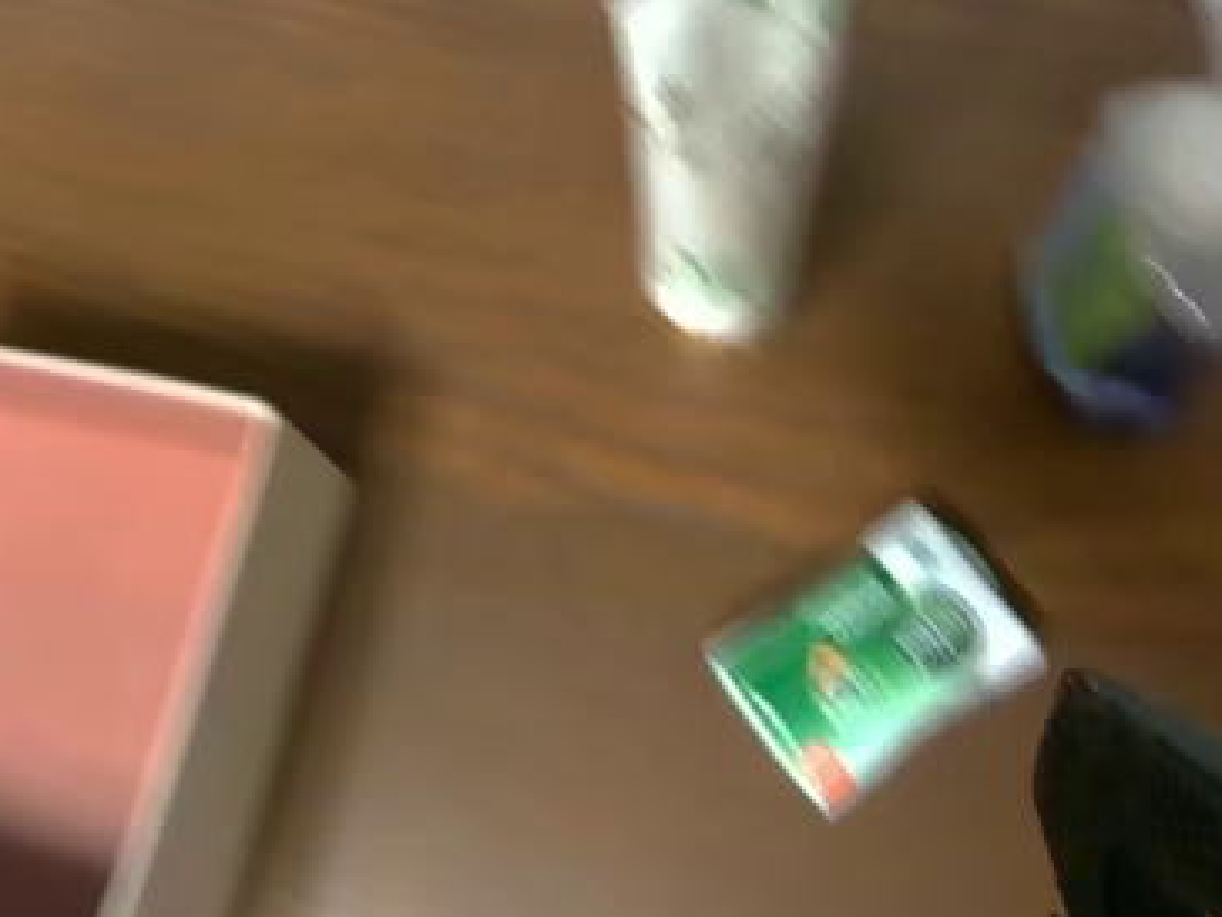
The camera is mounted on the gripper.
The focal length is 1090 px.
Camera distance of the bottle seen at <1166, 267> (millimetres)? The z-distance from the camera to the bottle seen at <1166, 267> is 298 mm.
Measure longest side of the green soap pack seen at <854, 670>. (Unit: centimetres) The longest visible dimension of the green soap pack seen at <854, 670> is 8.8 cm.
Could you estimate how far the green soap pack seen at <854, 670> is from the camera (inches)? In this image, the depth of the green soap pack seen at <854, 670> is roughly 13.3 in.
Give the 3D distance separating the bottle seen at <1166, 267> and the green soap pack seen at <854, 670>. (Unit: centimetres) The vector from the bottle seen at <1166, 267> to the green soap pack seen at <854, 670> has a length of 14.8 cm.
